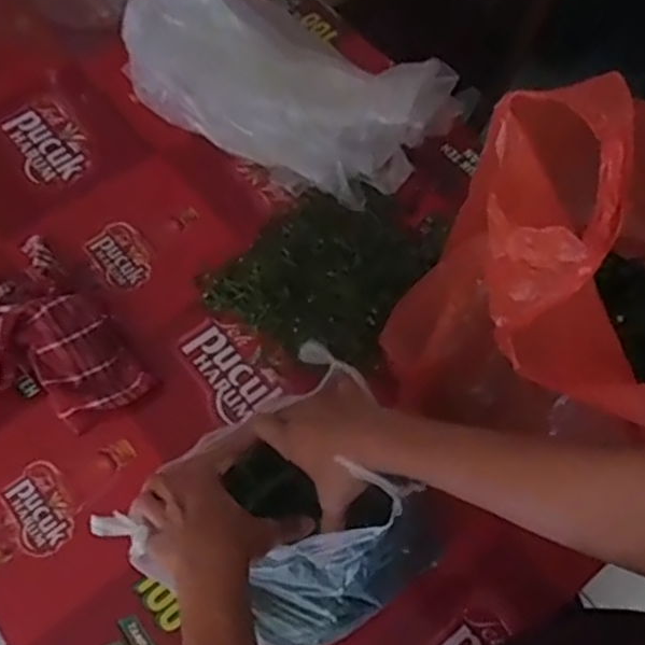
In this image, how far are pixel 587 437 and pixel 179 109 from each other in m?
0.676

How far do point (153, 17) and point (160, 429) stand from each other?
0.563 metres

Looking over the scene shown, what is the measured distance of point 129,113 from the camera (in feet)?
3.531

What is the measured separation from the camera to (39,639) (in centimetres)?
71.7

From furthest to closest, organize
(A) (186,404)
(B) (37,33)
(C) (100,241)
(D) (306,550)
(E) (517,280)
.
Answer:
(B) (37,33) > (C) (100,241) > (A) (186,404) > (D) (306,550) > (E) (517,280)

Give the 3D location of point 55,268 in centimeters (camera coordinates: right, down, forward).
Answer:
(-31.5, -6.3, 87.6)

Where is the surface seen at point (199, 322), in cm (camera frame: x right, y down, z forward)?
(-14.9, 0.1, 89.3)

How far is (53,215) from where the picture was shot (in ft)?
3.152

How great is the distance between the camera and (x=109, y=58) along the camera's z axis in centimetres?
117.4

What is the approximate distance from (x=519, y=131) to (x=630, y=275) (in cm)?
31.0

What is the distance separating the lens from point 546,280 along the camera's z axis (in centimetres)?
49.0

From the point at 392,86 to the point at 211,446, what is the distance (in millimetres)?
487

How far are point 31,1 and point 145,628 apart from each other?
0.904m

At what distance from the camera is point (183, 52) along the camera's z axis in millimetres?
986

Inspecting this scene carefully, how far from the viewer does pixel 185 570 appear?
1.715 ft

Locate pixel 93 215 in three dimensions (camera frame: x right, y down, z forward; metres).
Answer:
(-0.297, -0.138, 0.966)

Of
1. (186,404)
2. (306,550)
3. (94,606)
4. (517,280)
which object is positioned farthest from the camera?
(186,404)

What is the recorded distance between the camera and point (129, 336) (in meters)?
0.858

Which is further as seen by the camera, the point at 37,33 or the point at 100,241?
the point at 37,33

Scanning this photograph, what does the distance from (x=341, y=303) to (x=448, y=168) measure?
0.268 metres

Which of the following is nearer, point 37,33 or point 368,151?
point 368,151

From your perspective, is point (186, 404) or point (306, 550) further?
point (186, 404)

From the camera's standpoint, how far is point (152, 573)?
62.5cm
